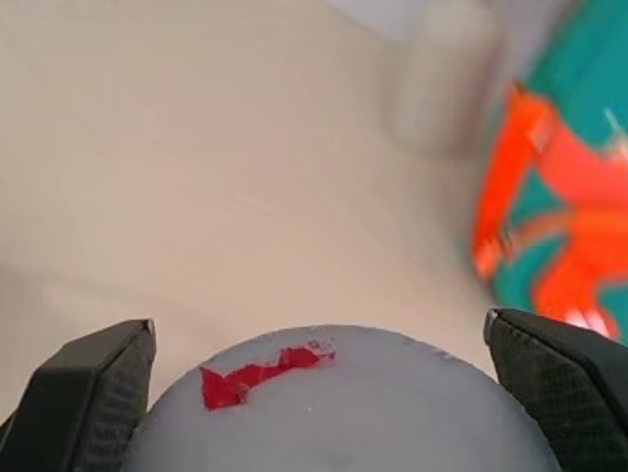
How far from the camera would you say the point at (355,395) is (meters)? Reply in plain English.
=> Looks like 0.083 m.
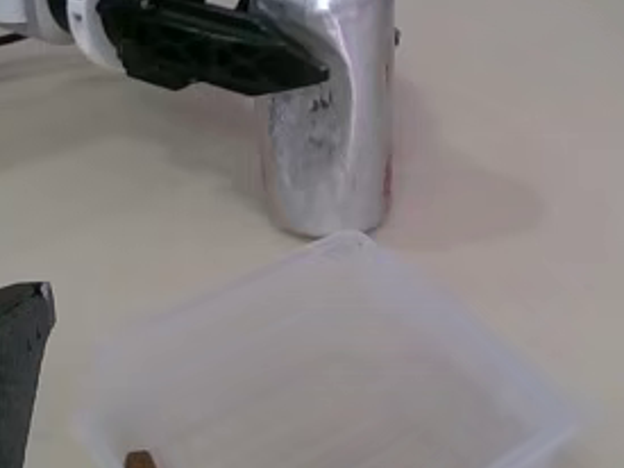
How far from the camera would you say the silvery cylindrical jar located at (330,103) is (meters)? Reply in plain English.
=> Looks like 0.325 m.
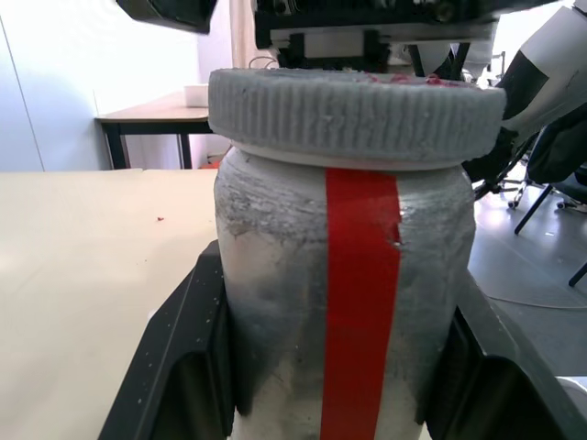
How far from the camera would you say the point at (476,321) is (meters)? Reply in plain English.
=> Looks like 0.062 m.
